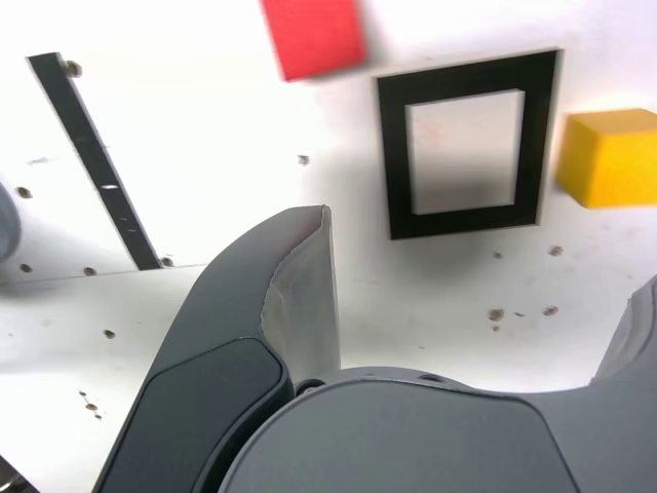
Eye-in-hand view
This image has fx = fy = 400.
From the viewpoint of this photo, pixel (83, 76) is 23 cm away.
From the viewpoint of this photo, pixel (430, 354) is 33 cm away.
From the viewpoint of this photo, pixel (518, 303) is 30 cm away.
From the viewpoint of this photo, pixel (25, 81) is 23 cm away.
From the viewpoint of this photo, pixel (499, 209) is 26 cm away.
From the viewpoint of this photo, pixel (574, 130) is 22 cm away.
